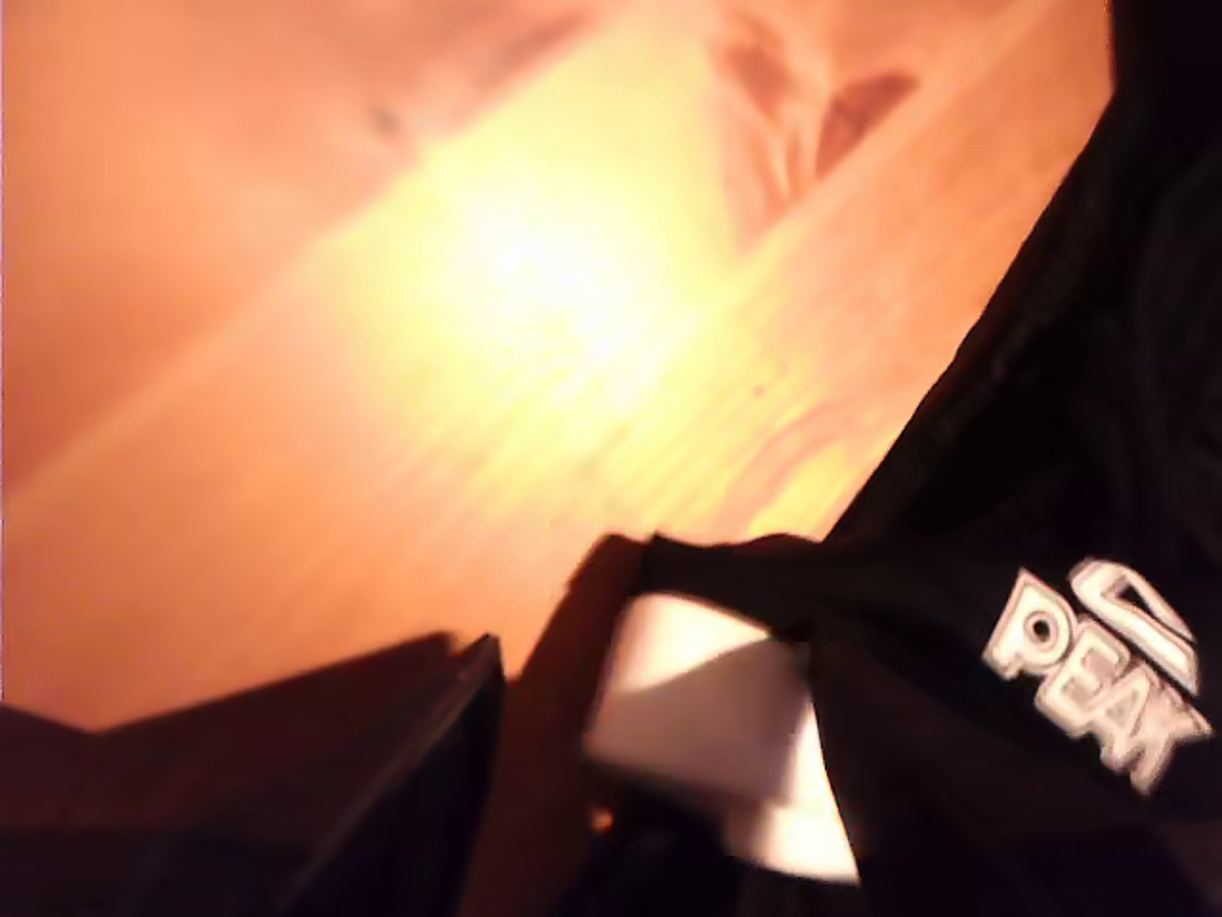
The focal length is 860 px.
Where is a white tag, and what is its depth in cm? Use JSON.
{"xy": [716, 734], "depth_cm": 13.5}
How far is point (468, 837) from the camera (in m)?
0.113
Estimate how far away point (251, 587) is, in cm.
13.3
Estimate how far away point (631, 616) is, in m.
0.142
